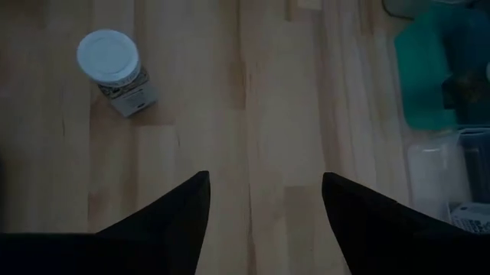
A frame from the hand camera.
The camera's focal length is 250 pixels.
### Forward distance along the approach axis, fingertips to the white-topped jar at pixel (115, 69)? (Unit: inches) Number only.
4.2

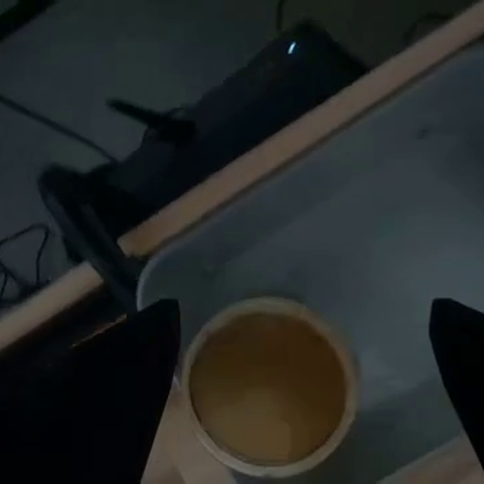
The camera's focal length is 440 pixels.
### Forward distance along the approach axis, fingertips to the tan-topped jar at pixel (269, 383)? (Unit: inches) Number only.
1.0

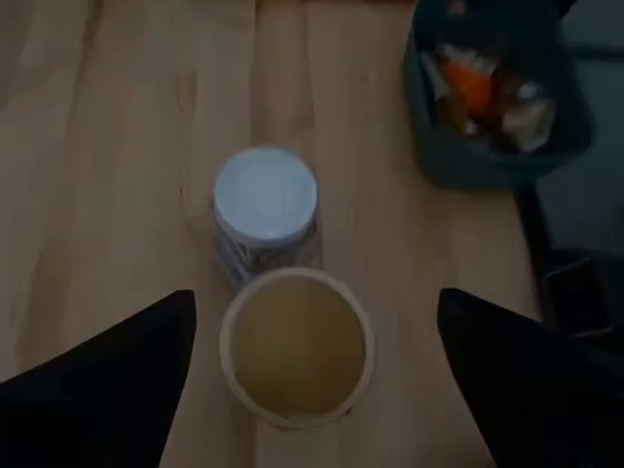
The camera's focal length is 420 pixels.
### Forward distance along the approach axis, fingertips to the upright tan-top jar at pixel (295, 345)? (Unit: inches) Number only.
1.5

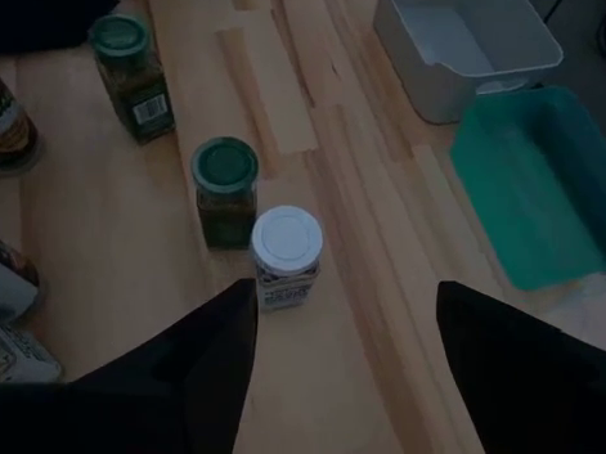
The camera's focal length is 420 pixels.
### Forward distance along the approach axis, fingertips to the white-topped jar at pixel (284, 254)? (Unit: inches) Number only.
5.6

